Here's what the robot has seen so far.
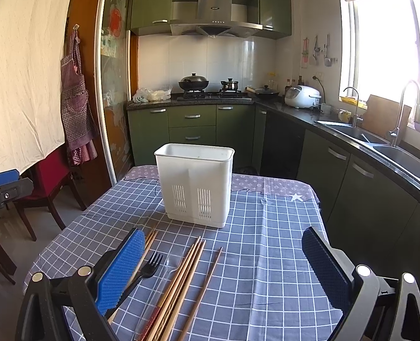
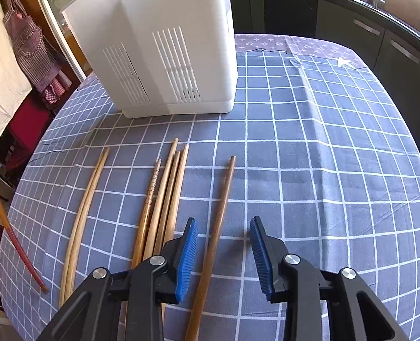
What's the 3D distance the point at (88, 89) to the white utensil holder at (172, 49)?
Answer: About 29.2 cm
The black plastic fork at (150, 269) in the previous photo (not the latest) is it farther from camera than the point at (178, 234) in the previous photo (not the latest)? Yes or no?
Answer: No
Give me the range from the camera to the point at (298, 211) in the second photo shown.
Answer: About 12.5 cm
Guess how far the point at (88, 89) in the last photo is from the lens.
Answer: About 31.0 cm
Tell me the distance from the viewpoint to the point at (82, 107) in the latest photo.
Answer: About 27.3 cm
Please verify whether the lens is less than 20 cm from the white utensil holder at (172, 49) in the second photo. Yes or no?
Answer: Yes
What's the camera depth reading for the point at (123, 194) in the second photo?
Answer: About 16.0 cm
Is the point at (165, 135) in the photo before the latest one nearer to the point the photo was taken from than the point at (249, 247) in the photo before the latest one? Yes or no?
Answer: No
